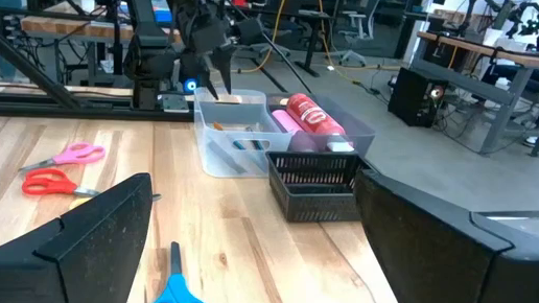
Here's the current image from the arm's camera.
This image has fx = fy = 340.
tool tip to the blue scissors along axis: 14.5 cm
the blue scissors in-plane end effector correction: 6.1 cm to the left / 19.8 cm down
